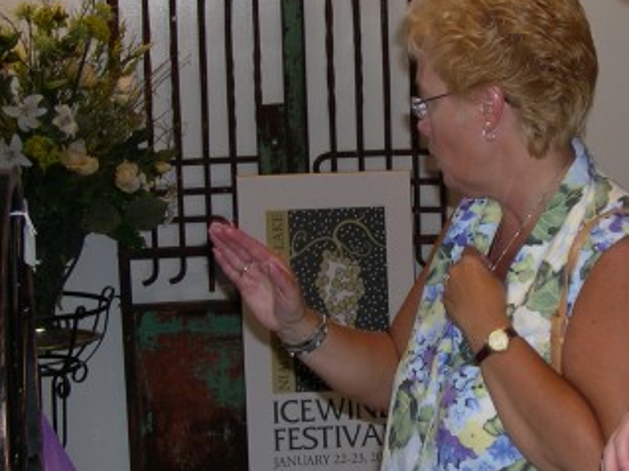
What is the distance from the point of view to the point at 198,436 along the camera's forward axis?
4.83 metres

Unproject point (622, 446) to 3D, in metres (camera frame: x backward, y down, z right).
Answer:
(-1.65, 0.21, 0.31)

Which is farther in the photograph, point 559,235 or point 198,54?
point 198,54

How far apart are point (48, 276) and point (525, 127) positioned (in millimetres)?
2291

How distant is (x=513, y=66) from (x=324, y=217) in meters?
2.42

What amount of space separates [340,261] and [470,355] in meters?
2.49

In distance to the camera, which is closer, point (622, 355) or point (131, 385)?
point (622, 355)

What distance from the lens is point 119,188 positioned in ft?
13.6

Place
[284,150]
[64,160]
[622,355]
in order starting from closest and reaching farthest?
[622,355]
[64,160]
[284,150]

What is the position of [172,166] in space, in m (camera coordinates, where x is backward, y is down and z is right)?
(-4.80, -0.20, -0.41)

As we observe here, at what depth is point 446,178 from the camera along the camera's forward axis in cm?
230

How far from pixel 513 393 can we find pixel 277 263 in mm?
559

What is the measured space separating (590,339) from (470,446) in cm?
23

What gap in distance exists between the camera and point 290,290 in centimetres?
240

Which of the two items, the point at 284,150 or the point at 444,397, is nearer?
the point at 444,397

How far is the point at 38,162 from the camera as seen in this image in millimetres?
3999

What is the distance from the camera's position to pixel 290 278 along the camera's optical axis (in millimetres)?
2382

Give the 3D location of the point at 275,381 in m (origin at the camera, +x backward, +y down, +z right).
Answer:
(-4.61, 0.41, -0.11)

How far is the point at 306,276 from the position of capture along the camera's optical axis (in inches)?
180

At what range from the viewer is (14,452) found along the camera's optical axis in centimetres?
155

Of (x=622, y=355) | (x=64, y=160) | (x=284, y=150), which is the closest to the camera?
(x=622, y=355)

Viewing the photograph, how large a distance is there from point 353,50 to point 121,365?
116 centimetres

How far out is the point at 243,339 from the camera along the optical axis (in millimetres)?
4751
